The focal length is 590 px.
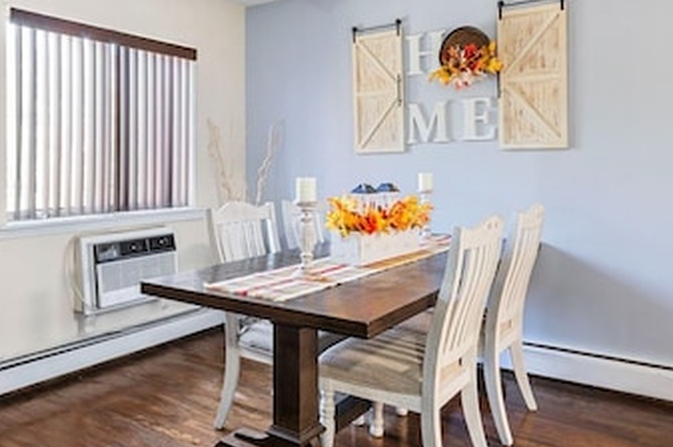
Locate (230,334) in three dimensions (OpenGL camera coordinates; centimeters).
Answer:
(-49, -50, -265)

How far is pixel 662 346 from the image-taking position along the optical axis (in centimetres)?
330

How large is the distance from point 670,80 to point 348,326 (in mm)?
2423

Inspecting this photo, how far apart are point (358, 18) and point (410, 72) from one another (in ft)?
1.83

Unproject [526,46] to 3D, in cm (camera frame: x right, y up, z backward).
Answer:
(105, 101, -349)

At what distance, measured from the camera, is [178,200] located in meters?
4.06

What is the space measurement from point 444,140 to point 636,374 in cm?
163

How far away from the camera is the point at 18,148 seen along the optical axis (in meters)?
2.98

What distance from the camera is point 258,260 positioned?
2794mm

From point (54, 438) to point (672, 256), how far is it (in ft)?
10.3

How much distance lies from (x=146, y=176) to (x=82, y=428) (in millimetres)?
1699

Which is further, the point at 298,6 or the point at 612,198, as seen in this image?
the point at 298,6

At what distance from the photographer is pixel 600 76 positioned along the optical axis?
11.0ft

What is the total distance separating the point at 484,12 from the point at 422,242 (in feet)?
4.77

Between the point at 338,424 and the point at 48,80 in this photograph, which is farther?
the point at 48,80

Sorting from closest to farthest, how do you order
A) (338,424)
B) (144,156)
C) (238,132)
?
(338,424) < (144,156) < (238,132)

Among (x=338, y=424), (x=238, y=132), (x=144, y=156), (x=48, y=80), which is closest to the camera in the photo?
(x=338, y=424)

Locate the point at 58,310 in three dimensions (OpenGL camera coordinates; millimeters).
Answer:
(-1588, -495, -3184)

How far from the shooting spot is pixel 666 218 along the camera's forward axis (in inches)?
128

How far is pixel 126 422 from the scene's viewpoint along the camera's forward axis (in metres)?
2.73

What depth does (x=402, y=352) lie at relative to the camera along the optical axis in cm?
232

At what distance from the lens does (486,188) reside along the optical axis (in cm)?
369

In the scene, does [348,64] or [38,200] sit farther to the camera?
[348,64]
